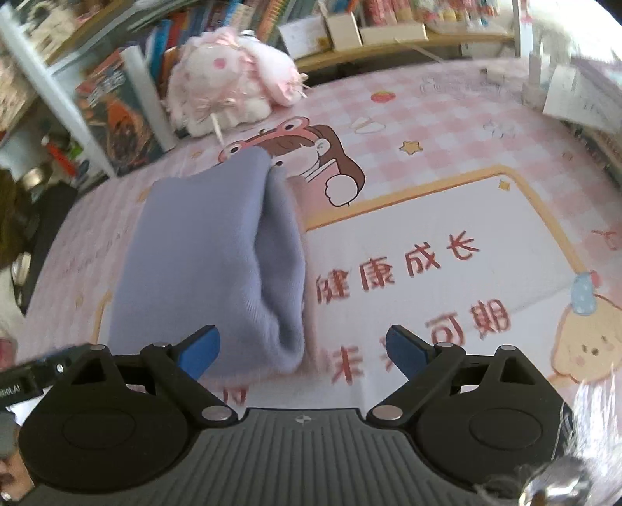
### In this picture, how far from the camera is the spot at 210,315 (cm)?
17 cm or so.

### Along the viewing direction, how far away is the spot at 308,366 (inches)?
That's 8 in.

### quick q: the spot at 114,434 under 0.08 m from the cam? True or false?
True.

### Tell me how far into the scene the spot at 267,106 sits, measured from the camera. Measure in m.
0.41 m, roughly.

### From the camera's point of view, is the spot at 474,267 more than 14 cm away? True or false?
True.

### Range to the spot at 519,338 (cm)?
Approximately 15 cm.

